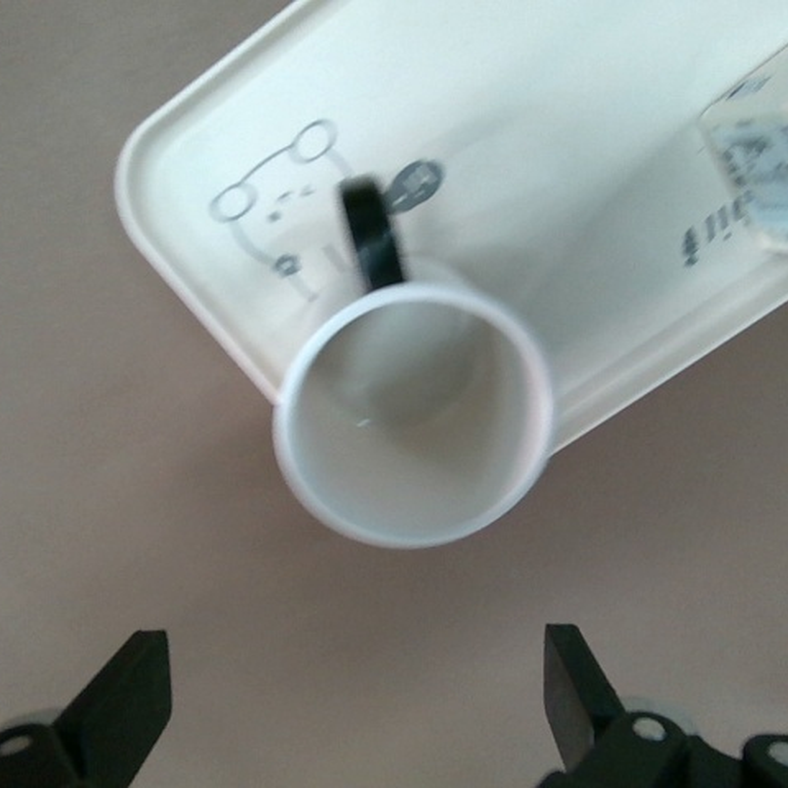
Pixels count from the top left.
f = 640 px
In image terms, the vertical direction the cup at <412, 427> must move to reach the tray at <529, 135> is up.
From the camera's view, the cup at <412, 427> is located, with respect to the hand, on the right.
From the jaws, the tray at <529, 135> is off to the right as seen in the photo.
